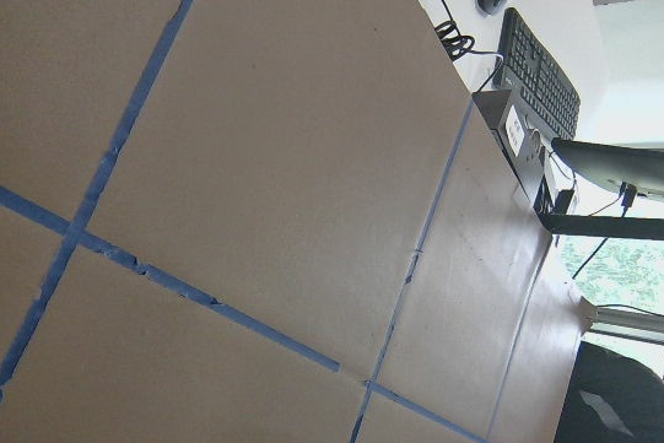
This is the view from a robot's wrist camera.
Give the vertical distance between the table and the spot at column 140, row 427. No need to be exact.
about 0 cm
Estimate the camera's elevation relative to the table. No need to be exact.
about 36 cm
